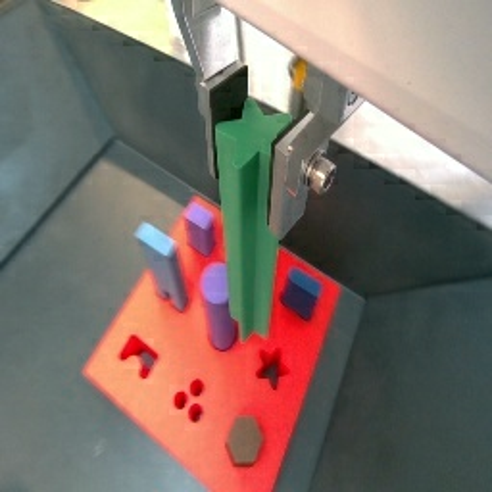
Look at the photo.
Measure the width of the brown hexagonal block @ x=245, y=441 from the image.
2.8 cm

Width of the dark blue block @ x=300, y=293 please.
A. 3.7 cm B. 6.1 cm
A.

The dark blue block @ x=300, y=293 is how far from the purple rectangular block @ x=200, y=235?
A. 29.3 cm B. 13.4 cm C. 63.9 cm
B.

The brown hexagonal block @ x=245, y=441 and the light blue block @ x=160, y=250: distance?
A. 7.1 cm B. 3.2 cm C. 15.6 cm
C.

